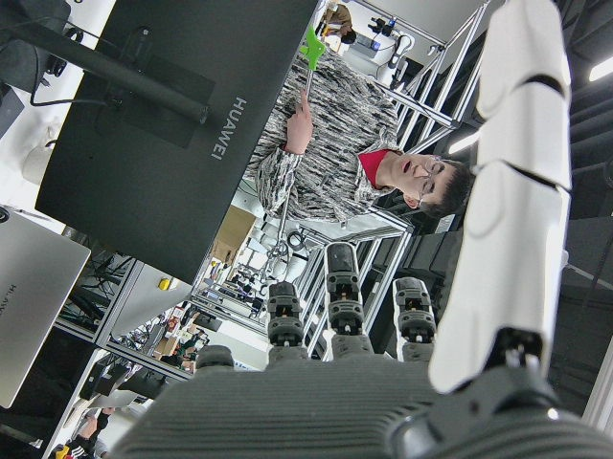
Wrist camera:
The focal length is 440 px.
Between the surface at (x=372, y=184) and the dark monitor at (x=163, y=115), the one more in the foreground is the dark monitor at (x=163, y=115).
Between the dark monitor at (x=163, y=115) and the surface at (x=180, y=244), the distance is 21.5 cm.
Relative to the camera, the surface at (x=508, y=206) sits at a depth of 12.6 cm.
The surface at (x=227, y=132) is at a depth of 72.6 cm.
Seen from the camera, the surface at (x=180, y=244) lies at a depth of 74.2 cm.
The camera sees the surface at (x=296, y=97) at a depth of 143.9 cm.
